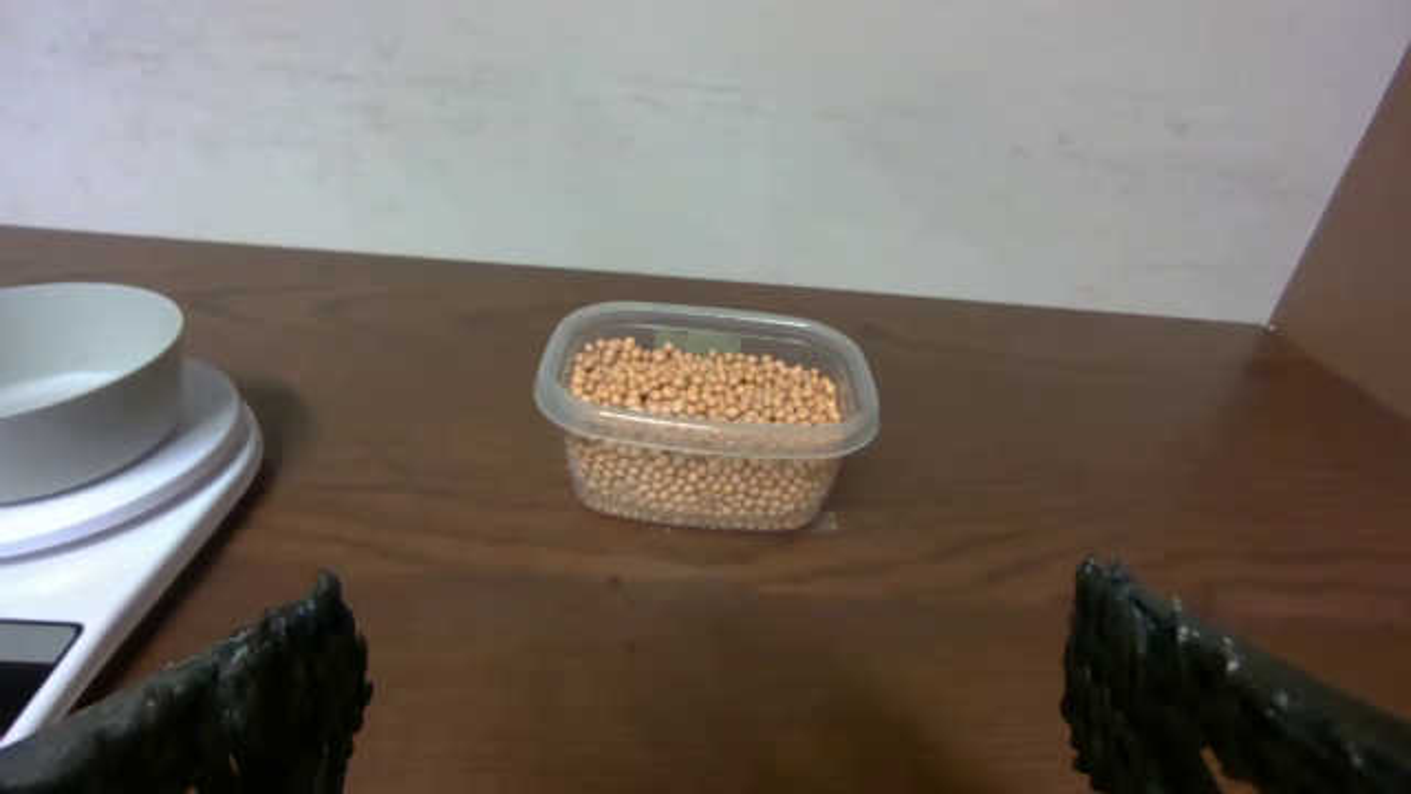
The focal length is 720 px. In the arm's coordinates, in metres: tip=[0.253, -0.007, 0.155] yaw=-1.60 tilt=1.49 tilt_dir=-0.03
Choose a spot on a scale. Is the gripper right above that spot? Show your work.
Scale: pixel (100, 541)
Spot straight below the gripper: below the picture
Offset right in the picture ≈ -0.234 m
Offset up in the picture ≈ 0.151 m
Picture right, in the arm's axes = (cos(yaw), sin(yaw)) = (cos(-1.60), sin(-1.60)) = (-0.029, -1.000)
Picture up, in the arm's axes = (-sin(yaw), cos(yaw)) = (1.000, -0.029)
Move = offset right * picture right + offset up * picture up = -0.234 * (-0.029, -1.000) + 0.151 * (1.000, -0.029) = (0.158, 0.230) m
Goal = tip + move = (0.253, -0.007) + (0.158, 0.230) = (0.411, 0.223) m
Distance to move = sqrt(0.158^2 + 0.230^2) = 0.279 m
Lined up (within 0.02 m)? 0.279 >= 0.02, so no
